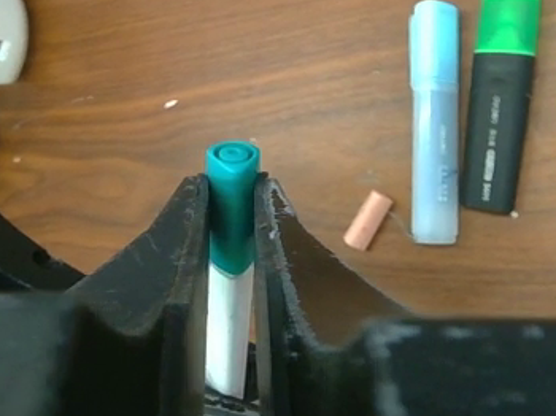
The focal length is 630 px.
What would you say the width of the light-blue pen located at (434,29) is? Close to 0.8 inches.
Work out how long the light-blue pen located at (434,29) is. About 4.6 inches, I think.
